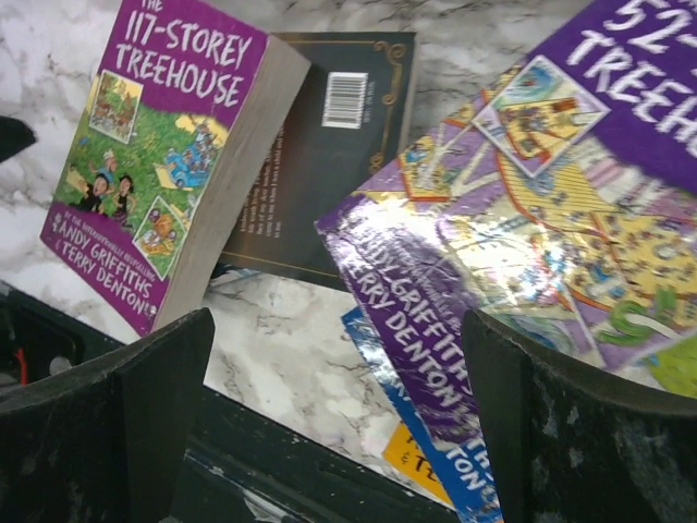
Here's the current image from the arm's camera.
Check whether the distance from the camera to the spot at pixel [256, 276] is below 10 centimeters. Write 1 for yes and 0 for no.
Answer:
0
Check whether the distance from the camera to the dark brown book located at [327, 141] is below 36 centimeters. Write 1 for yes and 0 for no.
Answer:
1
Check whether the distance from the camera to the spot at pixel [280, 211] is below 50 centimeters. Write 1 for yes and 0 for no.
Answer:
1
